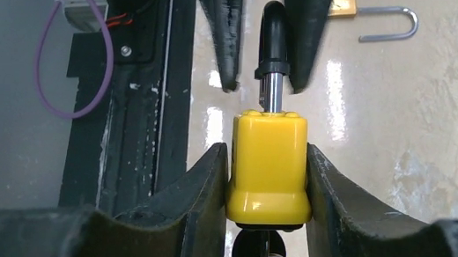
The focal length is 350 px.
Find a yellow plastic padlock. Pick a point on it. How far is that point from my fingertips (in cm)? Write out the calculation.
Where the fingertips would meet: at (267, 151), depth ≈ 14.9 cm
Yellow plastic padlock: at (267, 194), depth ≈ 10.9 cm
Ahead = object depth - fingertip depth = 10.9 - 14.9 = -4.0 cm
Right of the fingertips ≈ 0.0 cm
Down from the fingertips ≈ 0.9 cm
Total distance = √(ahead² + right² + down²) = √((-4.0)² + 0.0² + 0.9²) = 4.1 cm
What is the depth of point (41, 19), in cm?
48.4
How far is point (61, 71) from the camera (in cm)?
45.9
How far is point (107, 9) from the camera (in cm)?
47.5
